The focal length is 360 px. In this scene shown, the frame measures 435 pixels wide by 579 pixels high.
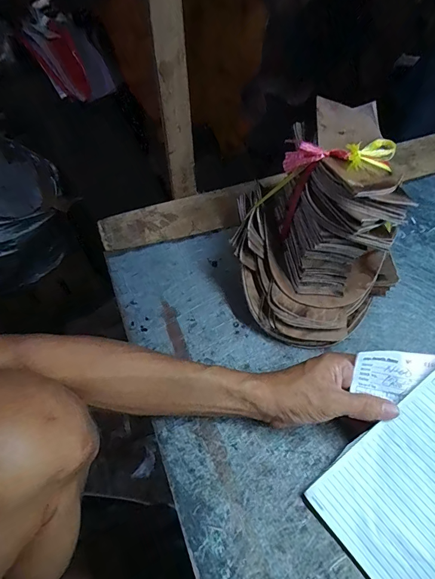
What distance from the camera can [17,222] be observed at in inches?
40.81

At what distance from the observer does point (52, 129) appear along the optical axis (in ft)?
3.994

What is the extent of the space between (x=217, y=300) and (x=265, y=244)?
94 mm

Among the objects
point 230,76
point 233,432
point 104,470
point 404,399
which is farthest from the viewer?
point 230,76

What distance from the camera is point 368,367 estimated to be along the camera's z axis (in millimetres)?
340

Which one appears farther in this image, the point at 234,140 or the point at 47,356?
the point at 234,140

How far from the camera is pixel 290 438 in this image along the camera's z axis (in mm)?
364

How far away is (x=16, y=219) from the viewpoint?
1.036 meters

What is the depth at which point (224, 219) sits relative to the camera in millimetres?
530

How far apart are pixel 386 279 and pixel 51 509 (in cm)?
39.8

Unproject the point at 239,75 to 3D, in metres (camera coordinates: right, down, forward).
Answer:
(0.079, -0.773, 1.296)

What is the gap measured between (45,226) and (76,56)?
1.680 ft

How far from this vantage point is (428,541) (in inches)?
11.41

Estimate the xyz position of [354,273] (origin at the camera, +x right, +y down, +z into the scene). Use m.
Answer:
(0.160, -0.019, 0.421)

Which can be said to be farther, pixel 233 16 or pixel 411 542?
pixel 233 16

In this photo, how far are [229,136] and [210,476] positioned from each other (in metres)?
1.417

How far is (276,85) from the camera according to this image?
1352mm

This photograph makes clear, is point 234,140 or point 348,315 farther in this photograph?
point 234,140

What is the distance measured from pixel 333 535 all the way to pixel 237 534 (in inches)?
3.34

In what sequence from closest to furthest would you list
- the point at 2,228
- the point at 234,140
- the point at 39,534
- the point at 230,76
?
the point at 39,534 < the point at 2,228 < the point at 230,76 < the point at 234,140

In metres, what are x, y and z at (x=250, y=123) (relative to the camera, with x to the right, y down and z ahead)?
(0.133, -0.679, 1.471)

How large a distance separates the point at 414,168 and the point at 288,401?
1.667ft

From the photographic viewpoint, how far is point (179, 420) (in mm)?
368
